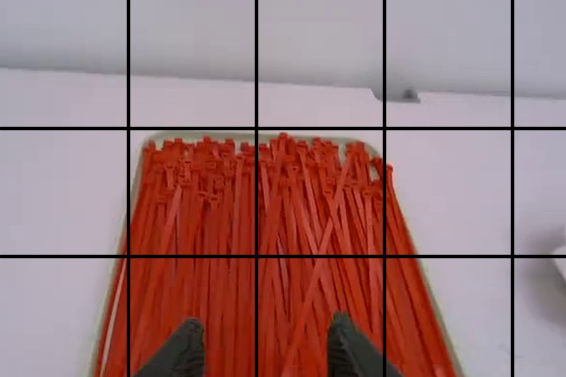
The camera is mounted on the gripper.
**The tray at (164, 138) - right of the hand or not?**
no

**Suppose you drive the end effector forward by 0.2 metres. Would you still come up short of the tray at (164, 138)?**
yes

